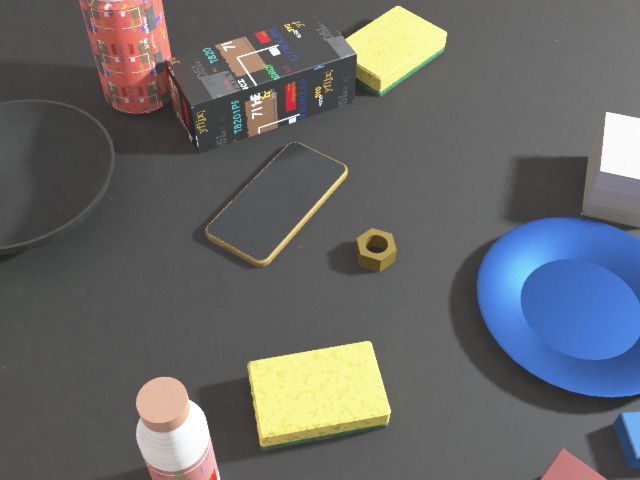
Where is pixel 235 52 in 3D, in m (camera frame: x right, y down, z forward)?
(-0.084, -0.186, 0.766)

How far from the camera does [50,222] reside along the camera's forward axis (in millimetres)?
704

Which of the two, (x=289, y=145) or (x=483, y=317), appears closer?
(x=483, y=317)

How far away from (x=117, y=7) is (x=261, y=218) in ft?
0.757

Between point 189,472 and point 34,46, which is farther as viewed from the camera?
point 34,46

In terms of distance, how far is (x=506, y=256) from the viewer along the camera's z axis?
26.60 inches

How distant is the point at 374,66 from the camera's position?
0.815 metres

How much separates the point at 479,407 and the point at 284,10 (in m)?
0.541

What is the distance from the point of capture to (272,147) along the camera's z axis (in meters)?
0.774

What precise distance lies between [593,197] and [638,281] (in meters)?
0.087

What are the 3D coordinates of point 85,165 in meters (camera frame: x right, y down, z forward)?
(-0.224, -0.071, 0.737)

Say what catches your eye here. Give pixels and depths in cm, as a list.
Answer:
- plate [567, 303]: 65.6 cm
- nut [375, 241]: 69.1 cm

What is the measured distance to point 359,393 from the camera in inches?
22.74

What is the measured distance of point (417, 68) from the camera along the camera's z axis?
0.848m

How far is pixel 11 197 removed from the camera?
2.373 feet

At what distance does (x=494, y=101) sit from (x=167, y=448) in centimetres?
52.8

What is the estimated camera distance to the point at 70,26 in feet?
2.933

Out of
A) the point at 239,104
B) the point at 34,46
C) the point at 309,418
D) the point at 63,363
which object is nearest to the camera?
the point at 309,418
